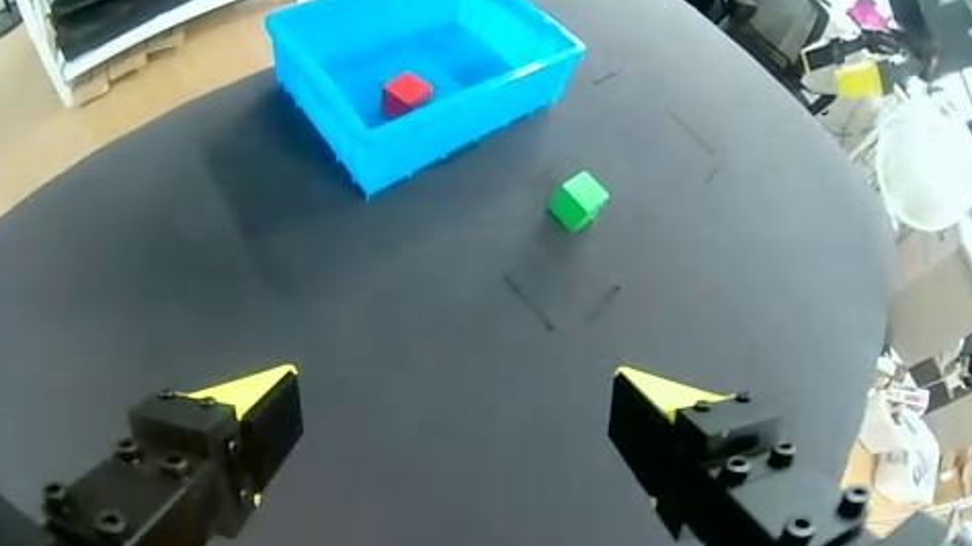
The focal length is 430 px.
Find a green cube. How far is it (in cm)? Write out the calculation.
Pixel: (577, 202)
Edges: (557, 223), (597, 182)
Span in pixels = √((597 − 557)² + (223 − 182)²) = 57 px
Real span ≈ 4.4 cm
Distance from the camera = focal length × real span / span in pixels = 430 × 4.4 / 57 = 33.2 cm
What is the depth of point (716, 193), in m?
0.385
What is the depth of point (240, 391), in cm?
8.7
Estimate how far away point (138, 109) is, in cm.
117.4
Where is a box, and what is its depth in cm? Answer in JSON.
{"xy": [396, 144], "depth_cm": 28.0}
